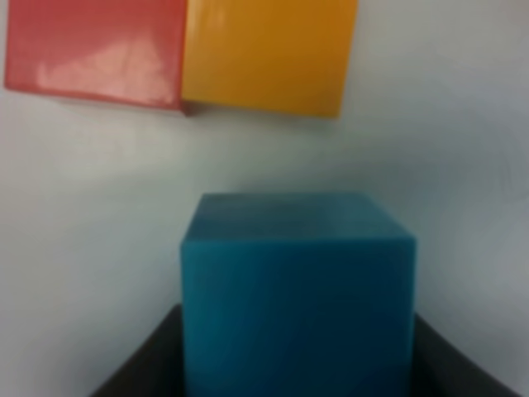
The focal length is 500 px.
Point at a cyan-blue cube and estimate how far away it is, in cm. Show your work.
Position in the image: (297, 289)
Endpoints: (183, 294), (413, 294)
Size in pixels = 413 - 183 = 230 px
True size ≈ 4.2 cm
Depth = focal length × true size / size in pixels = 500 × 4.2 / 230 = 9.1 cm
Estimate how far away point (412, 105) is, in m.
0.162
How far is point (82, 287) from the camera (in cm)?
15.6
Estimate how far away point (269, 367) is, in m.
0.092
